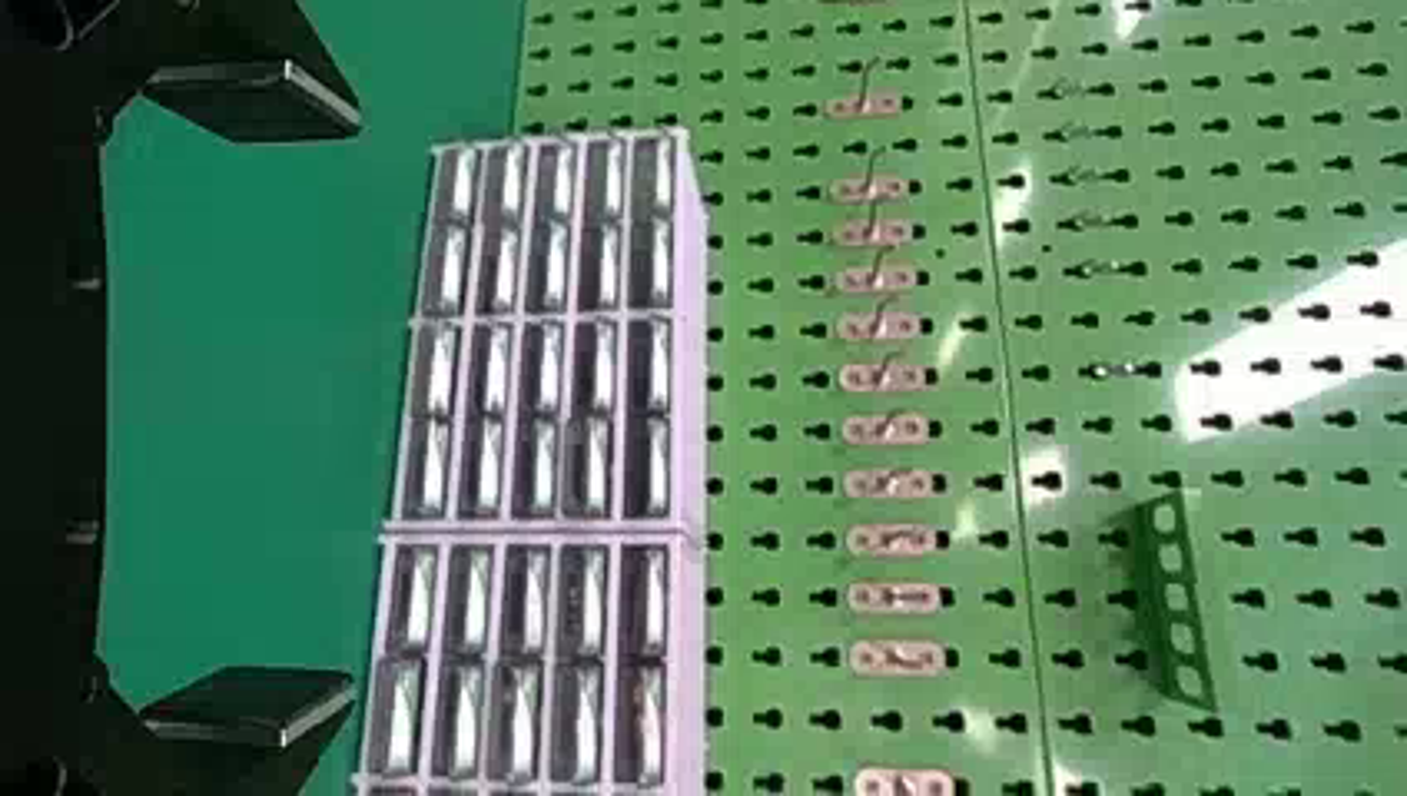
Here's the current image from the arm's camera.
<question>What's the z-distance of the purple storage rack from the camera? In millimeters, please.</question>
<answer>488 mm</answer>
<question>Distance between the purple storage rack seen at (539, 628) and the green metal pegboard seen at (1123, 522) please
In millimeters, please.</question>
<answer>489 mm</answer>
